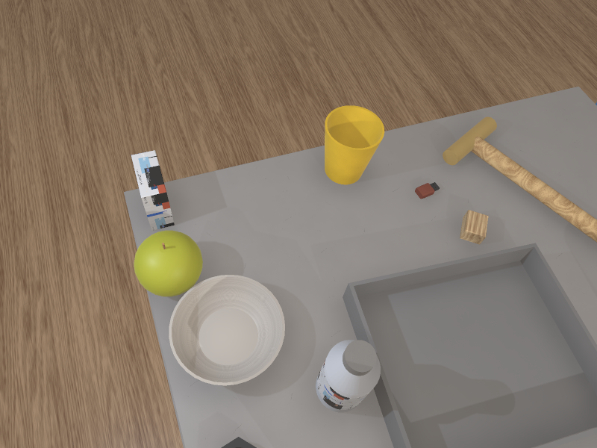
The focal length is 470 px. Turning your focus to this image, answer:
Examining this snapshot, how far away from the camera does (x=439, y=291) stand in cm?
61.3

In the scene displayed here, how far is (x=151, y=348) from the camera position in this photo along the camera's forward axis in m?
1.234

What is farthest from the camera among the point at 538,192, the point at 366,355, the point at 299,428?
the point at 538,192

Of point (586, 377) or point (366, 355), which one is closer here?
point (366, 355)

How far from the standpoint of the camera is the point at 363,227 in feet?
2.161

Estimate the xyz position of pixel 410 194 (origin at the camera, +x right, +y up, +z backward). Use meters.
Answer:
(0.165, 0.043, -0.697)

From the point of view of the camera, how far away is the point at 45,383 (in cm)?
116.5

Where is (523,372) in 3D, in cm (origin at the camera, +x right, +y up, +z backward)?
(26.8, -17.7, -56.5)

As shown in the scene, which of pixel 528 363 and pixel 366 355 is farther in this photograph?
pixel 528 363

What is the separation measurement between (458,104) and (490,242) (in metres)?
1.321

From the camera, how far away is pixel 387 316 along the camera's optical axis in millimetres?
587

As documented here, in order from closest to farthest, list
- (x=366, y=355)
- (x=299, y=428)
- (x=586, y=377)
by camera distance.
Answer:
(x=366, y=355)
(x=299, y=428)
(x=586, y=377)

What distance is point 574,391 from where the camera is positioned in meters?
0.558

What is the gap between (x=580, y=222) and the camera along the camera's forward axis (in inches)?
26.55

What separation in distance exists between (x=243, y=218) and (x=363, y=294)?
191 mm

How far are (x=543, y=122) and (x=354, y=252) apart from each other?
1.431 ft

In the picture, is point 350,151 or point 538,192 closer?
point 350,151

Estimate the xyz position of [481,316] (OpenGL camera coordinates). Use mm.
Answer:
(231, -117, -599)

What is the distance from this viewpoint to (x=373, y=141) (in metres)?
0.665

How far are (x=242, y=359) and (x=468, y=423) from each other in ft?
0.861

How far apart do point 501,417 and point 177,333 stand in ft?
1.235

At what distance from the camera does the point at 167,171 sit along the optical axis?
5.062ft

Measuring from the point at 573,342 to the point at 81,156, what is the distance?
146.5 cm
